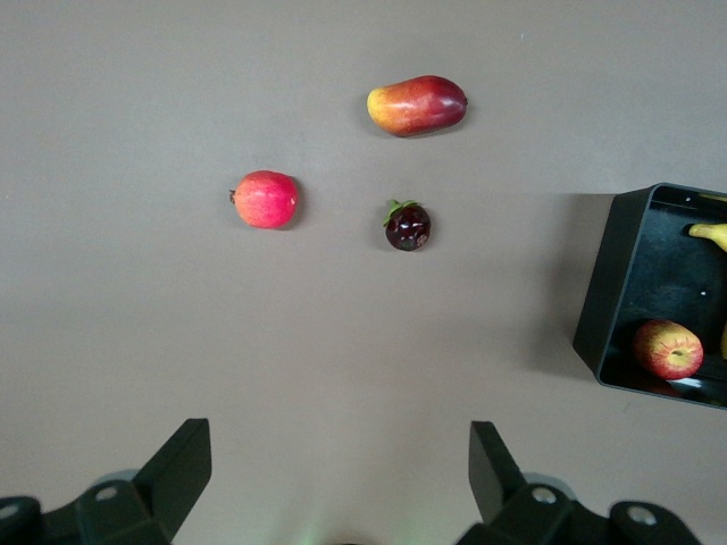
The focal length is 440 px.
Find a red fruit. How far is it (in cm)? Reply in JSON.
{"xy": [420, 105], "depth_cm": 52.4}
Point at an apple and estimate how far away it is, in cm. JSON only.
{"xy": [667, 349], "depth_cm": 54.3}
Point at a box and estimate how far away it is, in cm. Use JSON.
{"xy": [654, 271], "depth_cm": 59.1}
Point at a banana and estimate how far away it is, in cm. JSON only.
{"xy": [698, 229], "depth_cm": 56.4}
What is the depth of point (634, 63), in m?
0.548
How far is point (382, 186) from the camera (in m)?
0.598
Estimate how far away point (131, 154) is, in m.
0.617
